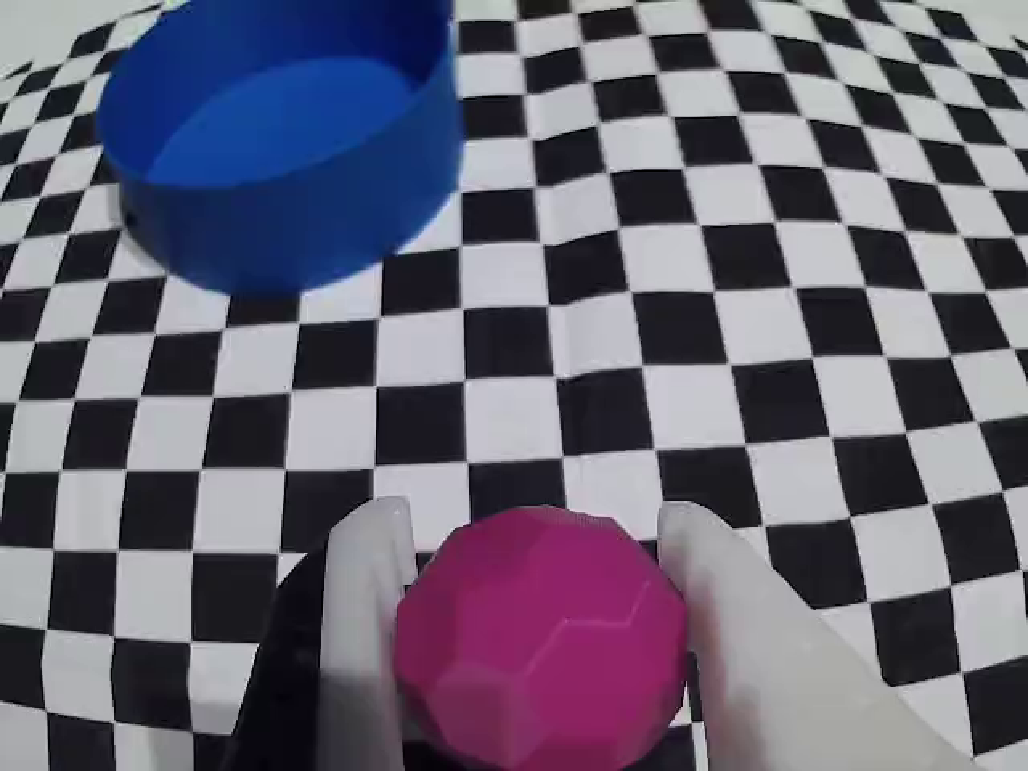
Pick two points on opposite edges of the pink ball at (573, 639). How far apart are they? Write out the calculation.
Physical span ≈ 3.1 cm
Endpoints: (395, 639), (685, 639)
Apparent span = 685 - 395 = 290 px
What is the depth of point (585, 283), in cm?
20.9
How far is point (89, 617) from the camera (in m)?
0.158
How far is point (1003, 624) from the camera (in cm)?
16.6
